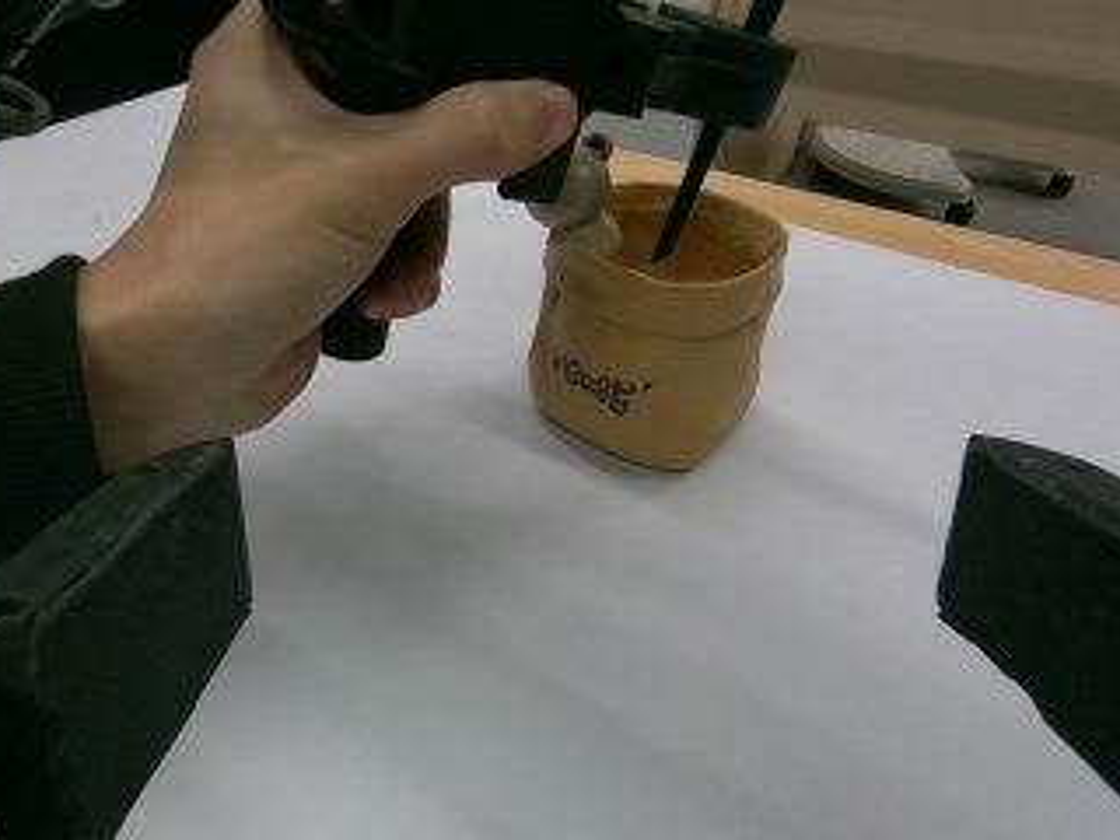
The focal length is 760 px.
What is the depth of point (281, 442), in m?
0.29
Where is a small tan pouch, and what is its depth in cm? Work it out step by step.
Pixel: (659, 330)
Endpoints: (543, 301), (762, 348)
Span in pixels = √((762 − 543)² + (348 − 301)²) = 224 px
Actual span ≈ 7.5 cm
Distance = focal length × actual span / span in pixels = 760 × 7.5 / 224 = 25.4 cm
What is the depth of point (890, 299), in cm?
35.7
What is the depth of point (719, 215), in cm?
26.7
